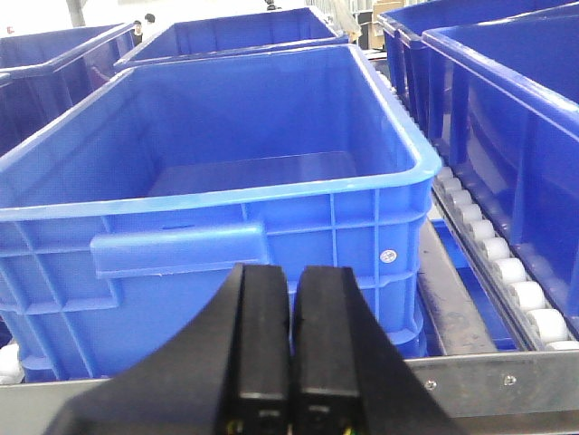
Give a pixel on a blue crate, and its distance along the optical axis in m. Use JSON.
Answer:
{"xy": [218, 181], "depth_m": 0.640}

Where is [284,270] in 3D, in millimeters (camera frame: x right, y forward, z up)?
(4, 290, -47)

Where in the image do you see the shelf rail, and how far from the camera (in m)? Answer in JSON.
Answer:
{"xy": [507, 385], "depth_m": 0.317}

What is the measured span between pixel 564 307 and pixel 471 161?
22.4cm

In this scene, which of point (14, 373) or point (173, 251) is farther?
point (14, 373)

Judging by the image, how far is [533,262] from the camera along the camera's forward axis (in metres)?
0.411

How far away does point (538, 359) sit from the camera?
1.008ft

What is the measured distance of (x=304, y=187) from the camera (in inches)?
10.25

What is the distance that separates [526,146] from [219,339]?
0.380m

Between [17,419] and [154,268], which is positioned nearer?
[154,268]

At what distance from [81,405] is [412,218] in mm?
235

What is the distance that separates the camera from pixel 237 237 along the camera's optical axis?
0.264 metres

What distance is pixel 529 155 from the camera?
0.380m

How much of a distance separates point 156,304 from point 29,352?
123 mm

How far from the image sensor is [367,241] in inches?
10.99

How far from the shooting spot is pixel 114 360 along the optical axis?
336 millimetres

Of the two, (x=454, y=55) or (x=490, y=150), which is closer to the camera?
(x=490, y=150)

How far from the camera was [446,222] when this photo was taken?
56.6cm

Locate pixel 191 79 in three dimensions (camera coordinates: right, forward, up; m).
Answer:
(-0.121, 0.629, 0.166)
